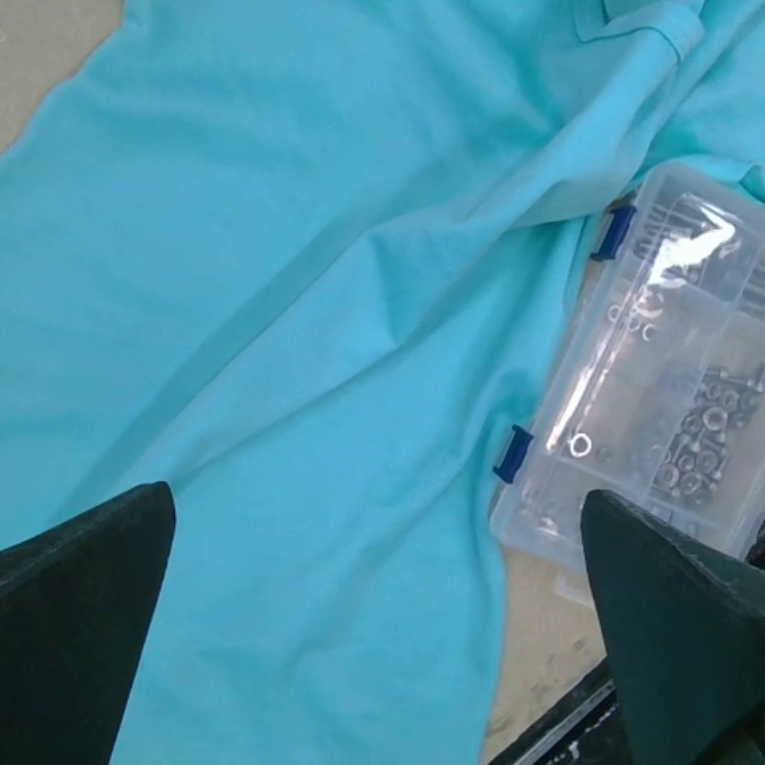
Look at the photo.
[request] How far is the fingertip position from the garment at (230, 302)? Roughly is fine.
[reply] 8 inches
